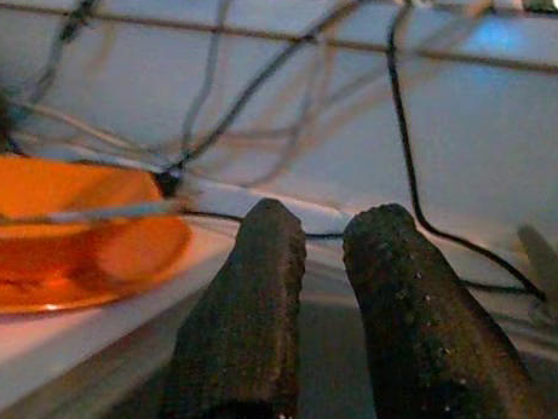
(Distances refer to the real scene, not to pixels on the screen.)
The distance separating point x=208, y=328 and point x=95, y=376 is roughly 0.23 metres.
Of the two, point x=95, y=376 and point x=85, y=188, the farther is point x=85, y=188.
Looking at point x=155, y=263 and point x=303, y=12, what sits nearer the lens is point x=155, y=263.
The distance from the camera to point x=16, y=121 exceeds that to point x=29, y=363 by 0.35 metres.
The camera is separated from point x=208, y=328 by 0.07 metres.
